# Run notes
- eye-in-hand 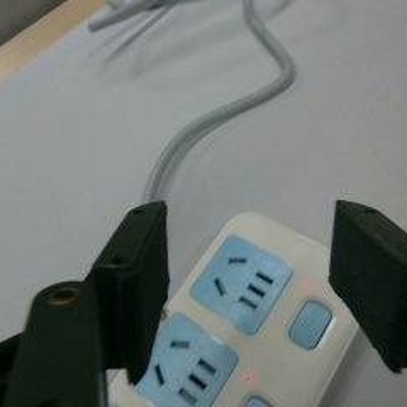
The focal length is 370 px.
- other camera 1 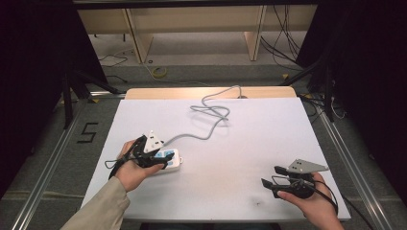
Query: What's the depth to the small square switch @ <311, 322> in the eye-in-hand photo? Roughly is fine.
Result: 6in
